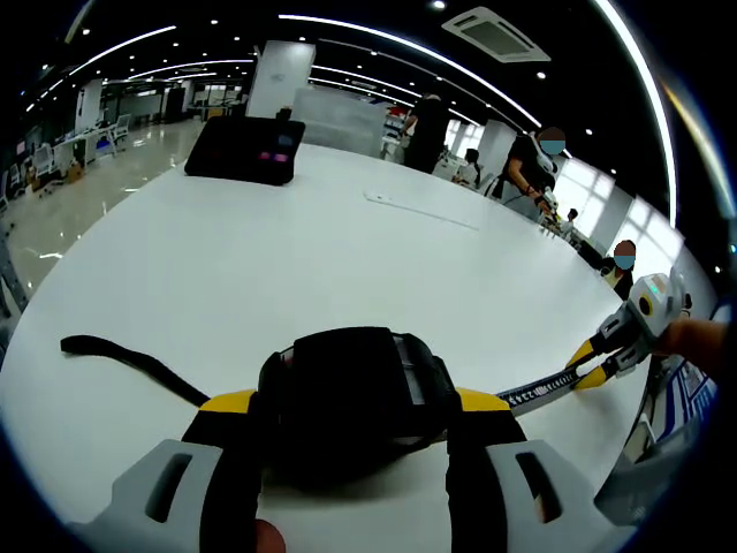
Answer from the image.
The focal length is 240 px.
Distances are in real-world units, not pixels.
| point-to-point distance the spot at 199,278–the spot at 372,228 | 25.8 centimetres |
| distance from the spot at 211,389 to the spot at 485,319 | 28.8 centimetres |
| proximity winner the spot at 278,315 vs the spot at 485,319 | the spot at 278,315 |
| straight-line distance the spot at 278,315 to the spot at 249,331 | 3.0 centimetres |
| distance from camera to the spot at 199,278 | 19.8 centimetres |
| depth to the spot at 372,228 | 37.3 centimetres |
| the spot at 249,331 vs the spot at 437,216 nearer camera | the spot at 249,331 |
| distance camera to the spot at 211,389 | 12.6 centimetres |
